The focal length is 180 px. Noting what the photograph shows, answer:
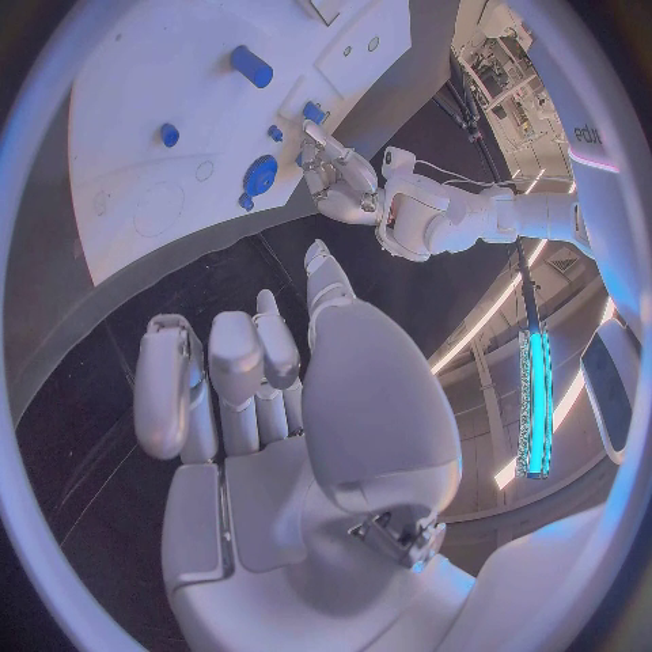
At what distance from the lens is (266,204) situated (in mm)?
347

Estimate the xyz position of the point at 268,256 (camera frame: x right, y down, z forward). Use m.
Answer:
(-0.280, -0.303, 0.944)

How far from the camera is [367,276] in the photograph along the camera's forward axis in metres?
1.044

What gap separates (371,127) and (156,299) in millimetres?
848

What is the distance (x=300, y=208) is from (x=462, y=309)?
3.967 feet

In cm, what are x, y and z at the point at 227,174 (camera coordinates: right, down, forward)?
(-12.4, -16.3, 19.6)

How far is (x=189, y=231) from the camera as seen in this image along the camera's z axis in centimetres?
21.5

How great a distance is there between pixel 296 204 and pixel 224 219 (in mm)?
260

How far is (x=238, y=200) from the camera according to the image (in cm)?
26.0

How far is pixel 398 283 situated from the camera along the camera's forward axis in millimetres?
1053

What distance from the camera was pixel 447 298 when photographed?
105.4 centimetres

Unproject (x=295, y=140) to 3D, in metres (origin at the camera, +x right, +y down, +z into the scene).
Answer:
(-0.040, -0.243, 0.241)

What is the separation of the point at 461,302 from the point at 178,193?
1.455 m

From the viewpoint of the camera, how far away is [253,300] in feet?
2.743

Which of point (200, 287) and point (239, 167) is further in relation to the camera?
point (200, 287)

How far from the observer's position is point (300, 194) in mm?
438

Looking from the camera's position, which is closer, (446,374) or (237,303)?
(237,303)

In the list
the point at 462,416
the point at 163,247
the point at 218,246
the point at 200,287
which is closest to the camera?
the point at 163,247

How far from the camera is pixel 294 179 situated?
1.140 ft

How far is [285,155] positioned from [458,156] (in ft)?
2.339

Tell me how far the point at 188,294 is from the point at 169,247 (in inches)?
20.82

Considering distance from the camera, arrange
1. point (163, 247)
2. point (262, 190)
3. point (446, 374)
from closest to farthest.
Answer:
point (163, 247)
point (262, 190)
point (446, 374)

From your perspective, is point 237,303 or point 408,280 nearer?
point 237,303
